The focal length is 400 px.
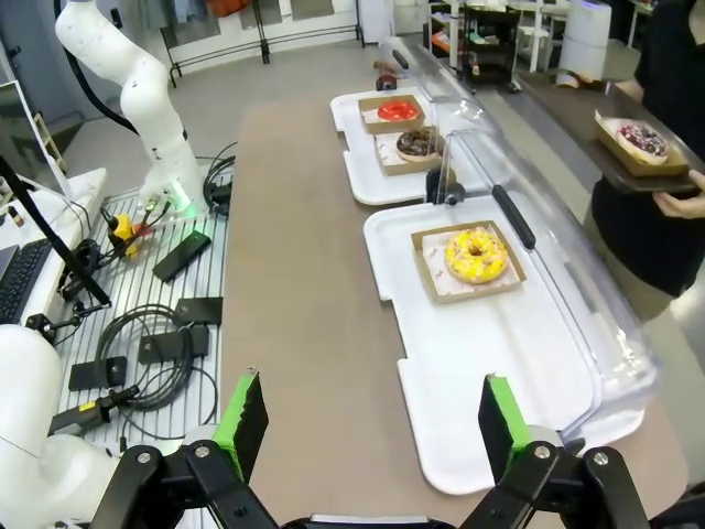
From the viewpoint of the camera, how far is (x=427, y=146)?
0.782m

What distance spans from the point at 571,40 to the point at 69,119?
16.382 ft

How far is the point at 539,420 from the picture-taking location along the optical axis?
0.429m

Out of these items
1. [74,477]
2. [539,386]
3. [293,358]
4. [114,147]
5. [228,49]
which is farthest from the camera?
[228,49]

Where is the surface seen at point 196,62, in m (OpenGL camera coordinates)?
(-1.676, 2.266, -3.637)

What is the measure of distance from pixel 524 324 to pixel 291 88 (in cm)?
309.0

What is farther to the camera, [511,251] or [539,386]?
[511,251]

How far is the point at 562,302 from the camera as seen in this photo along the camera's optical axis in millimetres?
329

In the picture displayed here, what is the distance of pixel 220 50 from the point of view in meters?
3.604

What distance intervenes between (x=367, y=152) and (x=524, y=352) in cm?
52.4

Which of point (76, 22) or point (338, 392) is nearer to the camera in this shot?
point (338, 392)

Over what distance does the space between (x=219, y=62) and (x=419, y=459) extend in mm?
4373

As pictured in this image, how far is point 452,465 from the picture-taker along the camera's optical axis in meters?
0.408

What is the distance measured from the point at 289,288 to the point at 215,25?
4.005 metres

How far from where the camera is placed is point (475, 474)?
0.394 metres

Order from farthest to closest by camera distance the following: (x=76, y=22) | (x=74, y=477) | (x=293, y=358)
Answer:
(x=76, y=22), (x=293, y=358), (x=74, y=477)

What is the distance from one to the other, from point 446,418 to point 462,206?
0.373m

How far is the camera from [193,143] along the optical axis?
103.68 inches

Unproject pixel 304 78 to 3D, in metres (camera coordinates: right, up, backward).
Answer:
(-0.419, 1.690, -3.166)

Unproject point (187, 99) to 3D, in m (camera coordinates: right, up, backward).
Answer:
(-1.521, 1.601, -3.220)

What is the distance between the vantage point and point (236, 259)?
2.190 feet

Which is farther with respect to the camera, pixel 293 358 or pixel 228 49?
pixel 228 49

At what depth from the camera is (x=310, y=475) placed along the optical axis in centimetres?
42.9
